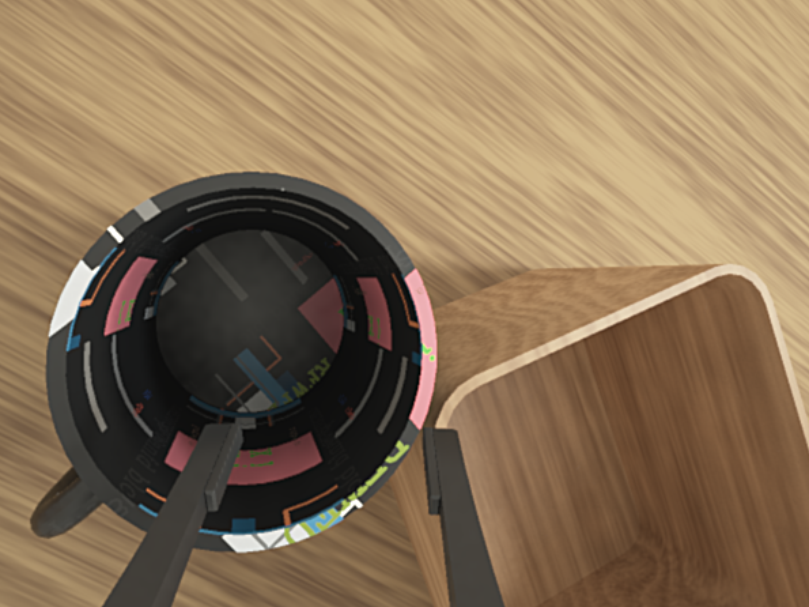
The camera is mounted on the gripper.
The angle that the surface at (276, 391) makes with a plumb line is 90°.
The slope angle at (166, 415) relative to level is 90°.
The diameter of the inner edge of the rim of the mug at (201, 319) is 8.9 centimeters.
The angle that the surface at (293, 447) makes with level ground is 90°.
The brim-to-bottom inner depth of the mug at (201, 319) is 11.7 centimeters.
